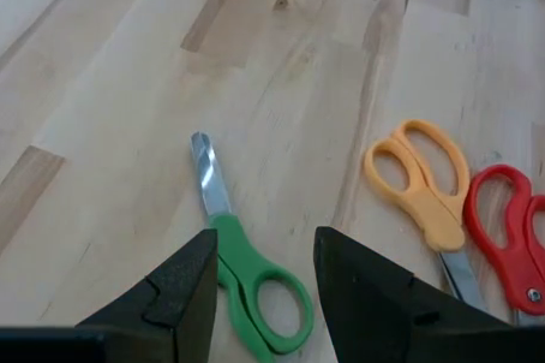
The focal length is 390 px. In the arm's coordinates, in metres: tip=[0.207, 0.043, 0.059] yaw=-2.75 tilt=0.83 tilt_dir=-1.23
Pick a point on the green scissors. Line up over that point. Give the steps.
Green scissors: at (245, 268)
Where the gripper would land: (245, 294)
Offset right in the picture ≈ 0.001 m
Offset up in the picture ≈ 0.012 m
Picture right, in the arm's axes = (cos(yaw), sin(yaw)) = (cos(-2.75), sin(-2.75)) = (-0.924, -0.382)
Picture up, in the arm's axes = (-sin(yaw), cos(yaw)) = (0.382, -0.924)
Move = offset right × picture right + offset up × picture up = 0.001 × (-0.924, -0.382) + 0.012 × (0.382, -0.924) = (0.004, -0.011) m
Goal = tip + move = (0.207, 0.043) + (0.004, -0.011) = (0.211, 0.032) m
Length of the move = √(0.004² + (-0.011)²) = 0.012 m
Lined up before the move (within 0.02 m)? 0.012 < 0.02, so yes
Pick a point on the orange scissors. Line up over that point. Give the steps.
Orange scissors: at (432, 207)
Where the gripper would land: (245, 294)
Offset right in the picture ≈ 0.097 m
Offset up in the picture ≈ 0.043 m
Picture right, in the arm's axes = (cos(yaw), sin(yaw)) = (cos(-2.75), sin(-2.75)) = (-0.924, -0.382)
Picture up, in the arm's axes = (-sin(yaw), cos(yaw)) = (0.382, -0.924)
Move = offset right × picture right + offset up × picture up = 0.097 × (-0.924, -0.382) + 0.043 × (0.382, -0.924) = (-0.073, -0.077) m
Goal = tip + move = (0.207, 0.043) + (-0.073, -0.077) = (0.134, -0.034) m
Length of the move = √((-0.073)² + (-0.077)²) = 0.106 m
Lined up before the move (within 0.02 m)? 0.106 ≥ 0.02, so no
